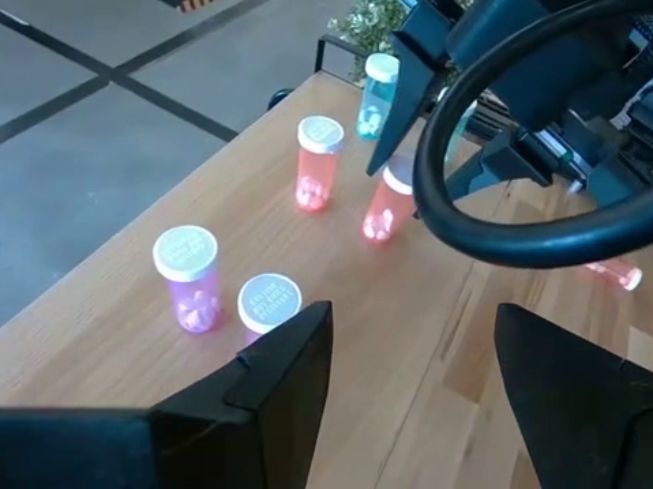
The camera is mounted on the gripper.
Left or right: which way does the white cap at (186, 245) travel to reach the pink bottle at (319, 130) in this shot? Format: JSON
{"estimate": "right"}

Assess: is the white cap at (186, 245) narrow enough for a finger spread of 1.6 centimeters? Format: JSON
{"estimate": false}

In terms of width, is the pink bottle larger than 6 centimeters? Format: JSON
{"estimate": false}

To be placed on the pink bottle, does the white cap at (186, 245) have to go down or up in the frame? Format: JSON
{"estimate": "up"}

